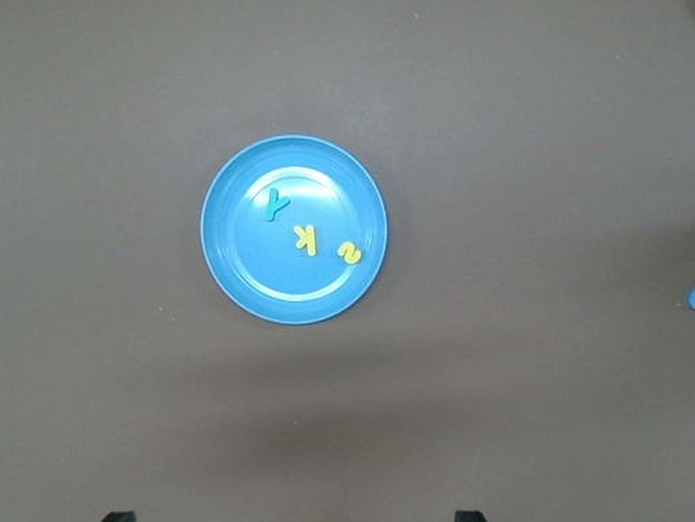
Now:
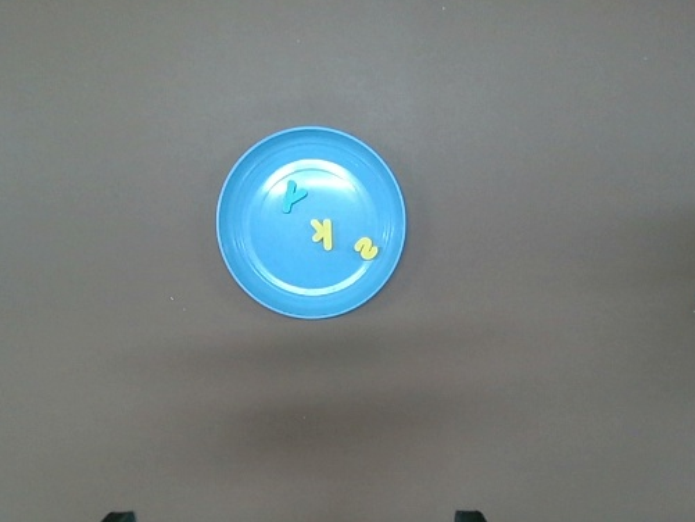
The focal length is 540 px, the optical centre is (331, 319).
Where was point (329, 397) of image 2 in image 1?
[318, 401]
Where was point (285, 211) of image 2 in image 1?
[268, 219]
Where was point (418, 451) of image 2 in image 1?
[409, 453]
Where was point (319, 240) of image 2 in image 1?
[303, 247]
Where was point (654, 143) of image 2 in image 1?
[629, 140]
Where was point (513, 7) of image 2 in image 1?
[485, 12]
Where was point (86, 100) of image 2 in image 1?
[71, 117]
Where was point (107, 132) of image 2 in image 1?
[92, 148]
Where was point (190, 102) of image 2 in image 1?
[172, 115]
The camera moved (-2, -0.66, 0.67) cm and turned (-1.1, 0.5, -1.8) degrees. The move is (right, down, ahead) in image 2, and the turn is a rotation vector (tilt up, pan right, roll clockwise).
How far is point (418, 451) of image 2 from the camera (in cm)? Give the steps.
Match in image 1: (409, 453)
Lens distortion: small
With the camera's turn undone = (409, 453) rotated by (1.1, -0.5, 1.8) degrees = (400, 444)
Parallax in x = 400 - 418 = -18 px
Pixels from centre = 400 - 331 = 69 px
Depth = (focal length * move right - pixels from centre * move ahead) / parallax = (540 * (-2) - 69 * 0.67) / (-18) = (-1080 - 46.23) / (-18) = -1126.23 / (-18) = 62.6 cm
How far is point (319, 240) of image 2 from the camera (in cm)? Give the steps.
Match in image 1: (303, 247)
Lens distortion: small
With the camera's turn undone = (303, 247) rotated by (1.1, -0.5, 1.8) degrees = (301, 235)
Parallax in x = 301 - 319 = -18 px
Pixels from centre = 301 - 331 = -30 px
Depth = (focal length * move right - pixels from centre * move ahead) / parallax = (540 * (-2) - (-30) * 0.67) / (-18) = (-1080 - (-20.1)) / (-18) = -1059.9 / (-18) = 58.9 cm
